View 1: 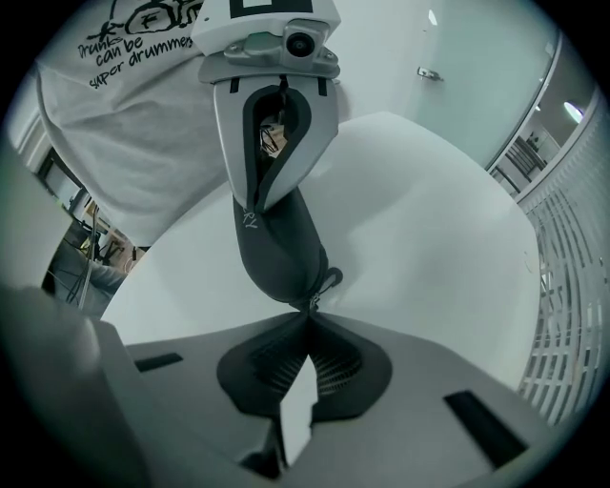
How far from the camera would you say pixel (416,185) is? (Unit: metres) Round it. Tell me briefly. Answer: I'd estimate 0.18 m.
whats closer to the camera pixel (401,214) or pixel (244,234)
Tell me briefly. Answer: Pixel (244,234) is closer to the camera.
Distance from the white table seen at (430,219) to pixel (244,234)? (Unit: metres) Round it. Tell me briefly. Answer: approx 0.22 m
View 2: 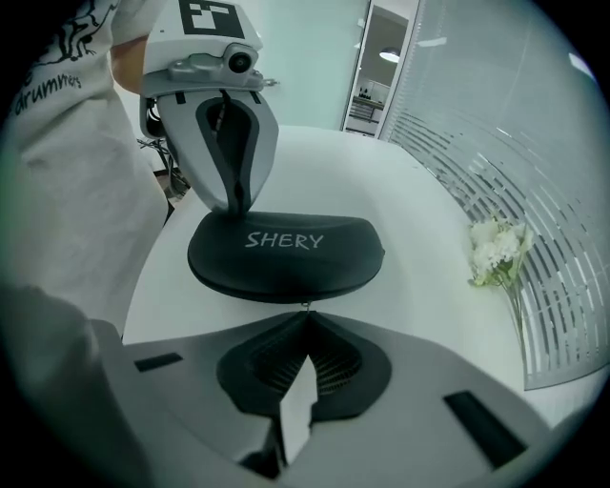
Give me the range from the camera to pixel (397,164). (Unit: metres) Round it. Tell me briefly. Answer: Somewhere near 0.33 m.
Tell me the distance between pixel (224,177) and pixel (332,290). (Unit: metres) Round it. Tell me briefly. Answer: About 0.11 m.
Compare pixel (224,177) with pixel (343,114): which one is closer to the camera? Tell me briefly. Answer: Should be pixel (224,177).
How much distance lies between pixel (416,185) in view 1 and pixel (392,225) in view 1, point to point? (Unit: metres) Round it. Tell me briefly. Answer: The distance is about 0.10 m.
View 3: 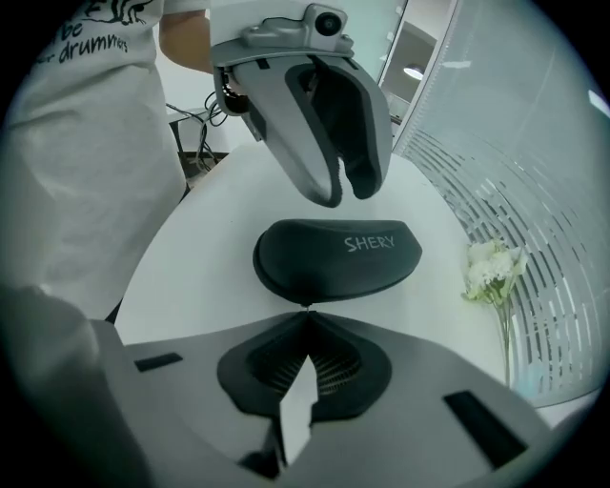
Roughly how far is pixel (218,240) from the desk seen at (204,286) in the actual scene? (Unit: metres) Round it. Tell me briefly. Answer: ~0.05 m
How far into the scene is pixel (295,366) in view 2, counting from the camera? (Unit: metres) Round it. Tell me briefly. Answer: Pixel (295,366) in view 2 sits about 0.09 m away.
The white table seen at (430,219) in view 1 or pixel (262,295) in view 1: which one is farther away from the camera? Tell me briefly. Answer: The white table seen at (430,219) in view 1 is the more distant one.
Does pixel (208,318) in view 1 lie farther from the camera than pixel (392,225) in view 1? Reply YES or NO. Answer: NO
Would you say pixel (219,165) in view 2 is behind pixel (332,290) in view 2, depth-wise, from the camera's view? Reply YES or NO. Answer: NO
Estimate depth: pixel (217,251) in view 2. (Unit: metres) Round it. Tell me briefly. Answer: Close to 0.08 m.
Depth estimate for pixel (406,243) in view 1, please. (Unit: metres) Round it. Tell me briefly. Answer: About 0.15 m.
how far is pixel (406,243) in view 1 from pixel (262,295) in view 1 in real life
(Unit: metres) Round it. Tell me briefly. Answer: approx 0.17 m
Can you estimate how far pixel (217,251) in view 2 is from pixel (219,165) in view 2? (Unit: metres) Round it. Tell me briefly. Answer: Around 0.05 m, point to point.
